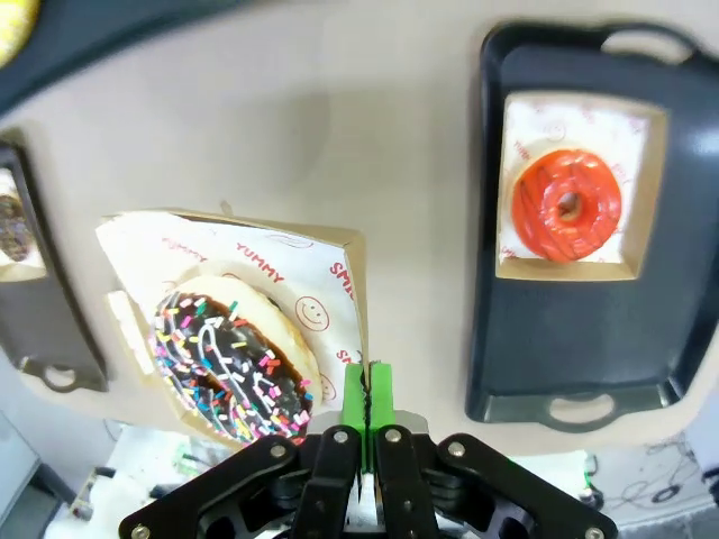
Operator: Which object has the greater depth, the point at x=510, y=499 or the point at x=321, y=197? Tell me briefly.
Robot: The point at x=321, y=197 is the more distant one.
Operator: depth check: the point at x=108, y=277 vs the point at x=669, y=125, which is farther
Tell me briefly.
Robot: The point at x=108, y=277, I'd say.
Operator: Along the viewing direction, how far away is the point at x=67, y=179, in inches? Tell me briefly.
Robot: It's 14.1 inches away.
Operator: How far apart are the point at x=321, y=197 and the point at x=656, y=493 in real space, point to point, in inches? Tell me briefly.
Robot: I get 118.9 inches.
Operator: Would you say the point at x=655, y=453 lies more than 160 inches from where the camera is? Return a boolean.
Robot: false
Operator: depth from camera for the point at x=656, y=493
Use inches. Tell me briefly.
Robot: The point at x=656, y=493 sits about 77.3 inches away.
